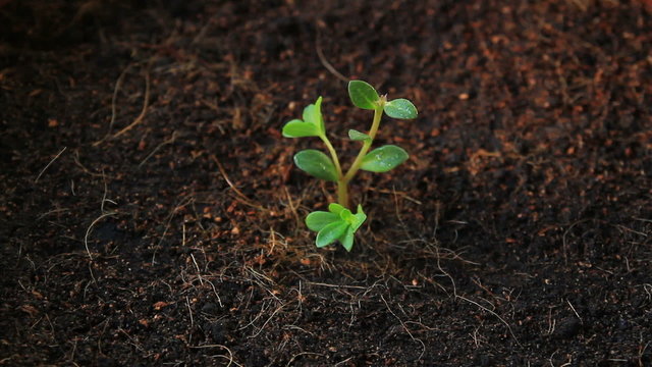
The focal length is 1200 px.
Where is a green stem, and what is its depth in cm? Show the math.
Pixel: (366, 143)
Opposite edges: (346, 184), (384, 96)
Apparent span = sqrt((384 - 346)**2 + (184 - 96)**2) = 96 px
True span ~ 3.2 cm
Depth = focal length * true span / apparent span = 1200 * 3.2 / 96 = 40.0 cm
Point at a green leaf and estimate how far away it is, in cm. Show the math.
Pixel: (384, 158)
Opposite edges: (360, 166), (406, 152)
Apparent span = sqrt((406 - 360)**2 + (166 - 152)**2) = 48 px
True span ~ 1.6 cm
Depth = focal length * true span / apparent span = 1200 * 1.6 / 48 = 40.0 cm
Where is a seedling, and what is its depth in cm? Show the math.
Pixel: (332, 166)
Opposite edges: (320, 246), (369, 85)
Apparent span = sqrt((369 - 320)**2 + (246 - 85)**2) = 168 px
True span ~ 5.5 cm
Depth = focal length * true span / apparent span = 1200 * 5.5 / 168 = 39.3 cm
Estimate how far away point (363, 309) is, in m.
0.39
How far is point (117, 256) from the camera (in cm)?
40.0
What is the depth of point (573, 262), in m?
0.41
